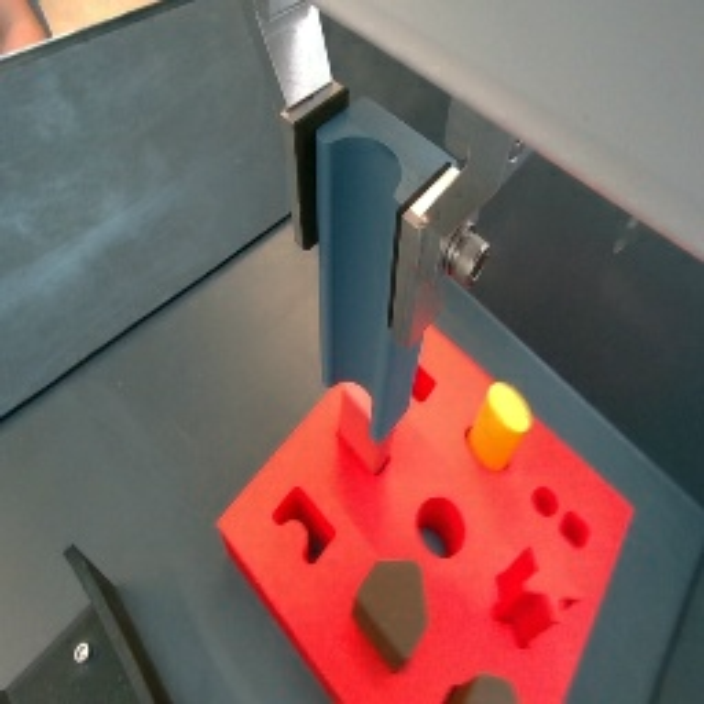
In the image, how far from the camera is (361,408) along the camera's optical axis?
0.304m

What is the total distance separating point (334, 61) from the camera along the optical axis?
53.7 cm

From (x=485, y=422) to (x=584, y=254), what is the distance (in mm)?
181

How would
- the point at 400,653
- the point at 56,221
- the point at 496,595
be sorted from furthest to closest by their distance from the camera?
the point at 56,221 → the point at 496,595 → the point at 400,653

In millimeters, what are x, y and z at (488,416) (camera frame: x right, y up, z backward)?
(108, -36, -322)

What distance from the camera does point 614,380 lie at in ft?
1.370

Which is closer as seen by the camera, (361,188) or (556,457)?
(361,188)

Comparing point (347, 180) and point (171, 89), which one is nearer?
point (347, 180)

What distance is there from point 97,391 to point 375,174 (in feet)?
1.226

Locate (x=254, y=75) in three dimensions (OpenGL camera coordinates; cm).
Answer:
(-10.8, 25.0, -51.3)

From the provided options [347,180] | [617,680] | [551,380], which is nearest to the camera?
[347,180]

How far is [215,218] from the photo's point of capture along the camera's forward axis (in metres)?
0.487

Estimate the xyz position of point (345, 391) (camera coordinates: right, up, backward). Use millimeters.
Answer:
(1, -22, -312)

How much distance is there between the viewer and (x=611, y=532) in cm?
32.9

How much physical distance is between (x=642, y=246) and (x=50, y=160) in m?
0.544

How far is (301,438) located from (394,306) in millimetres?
230

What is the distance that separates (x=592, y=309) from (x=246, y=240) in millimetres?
375

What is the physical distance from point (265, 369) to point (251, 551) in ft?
0.527

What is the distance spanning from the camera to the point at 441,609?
29.5cm

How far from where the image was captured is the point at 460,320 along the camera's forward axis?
481 mm

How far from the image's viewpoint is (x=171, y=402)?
41.0 centimetres

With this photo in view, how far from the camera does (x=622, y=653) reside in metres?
0.336

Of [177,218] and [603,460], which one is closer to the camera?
[603,460]
